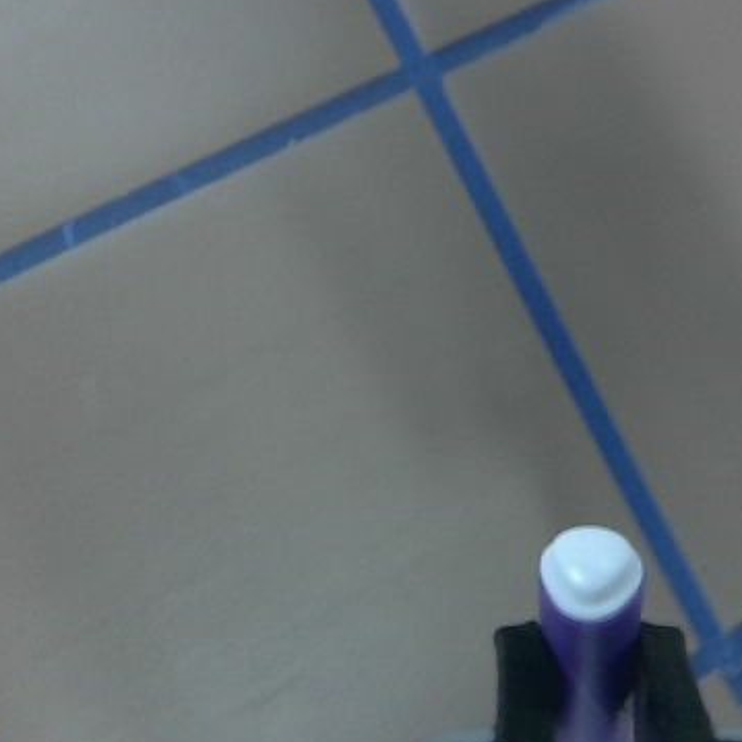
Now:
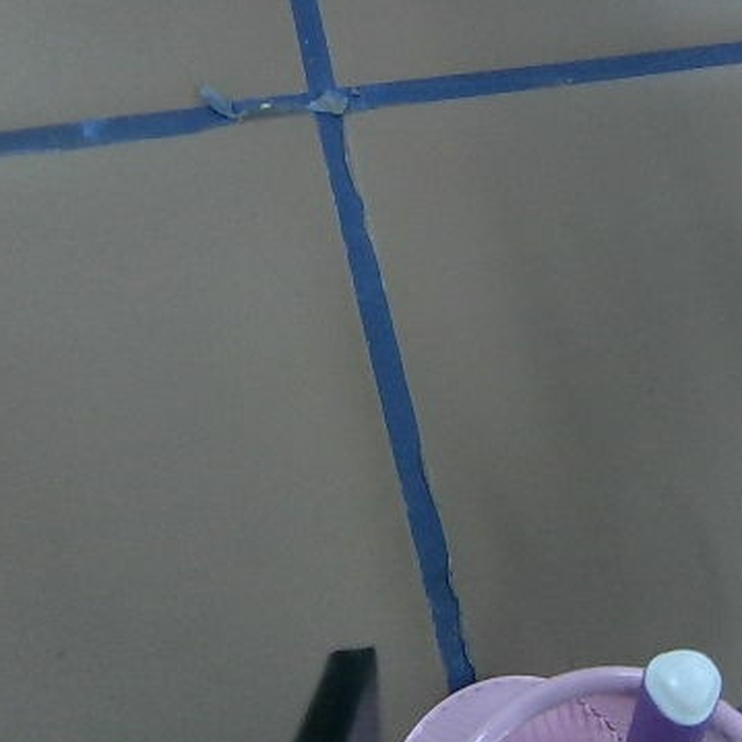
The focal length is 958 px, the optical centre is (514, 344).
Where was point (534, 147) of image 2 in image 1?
out of view
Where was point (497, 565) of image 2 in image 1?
out of view
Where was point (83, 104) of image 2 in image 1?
out of view
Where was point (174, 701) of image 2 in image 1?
out of view
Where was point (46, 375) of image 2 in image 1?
out of view
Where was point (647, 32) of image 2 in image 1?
out of view
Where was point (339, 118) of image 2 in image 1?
out of view
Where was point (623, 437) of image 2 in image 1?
out of view
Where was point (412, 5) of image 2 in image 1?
out of view
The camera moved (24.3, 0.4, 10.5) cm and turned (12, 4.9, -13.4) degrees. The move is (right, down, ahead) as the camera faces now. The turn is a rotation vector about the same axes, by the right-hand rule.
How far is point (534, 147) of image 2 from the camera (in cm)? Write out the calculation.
Same point in image 1: out of view, so can't triangulate
Depth by eye ≈ 35.2 cm
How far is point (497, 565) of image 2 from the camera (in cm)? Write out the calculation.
Same point in image 1: out of view, so can't triangulate
Depth by eye ≈ 30.3 cm
